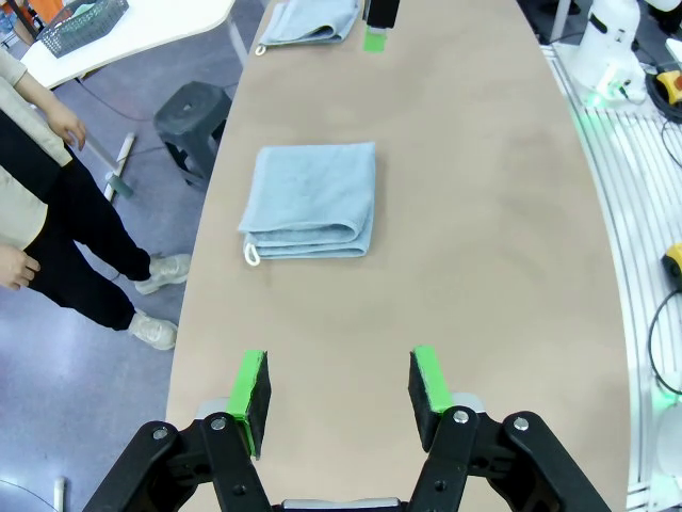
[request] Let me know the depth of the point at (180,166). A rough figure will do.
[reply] 160 centimeters.
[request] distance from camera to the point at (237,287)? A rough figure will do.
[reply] 51 centimeters.
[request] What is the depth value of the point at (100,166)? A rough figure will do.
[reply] 192 centimeters.
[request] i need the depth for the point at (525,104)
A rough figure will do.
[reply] 55 centimeters.
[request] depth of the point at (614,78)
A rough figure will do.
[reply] 64 centimeters.
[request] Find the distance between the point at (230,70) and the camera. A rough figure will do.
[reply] 204 centimeters.
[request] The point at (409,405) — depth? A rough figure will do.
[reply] 42 centimeters.
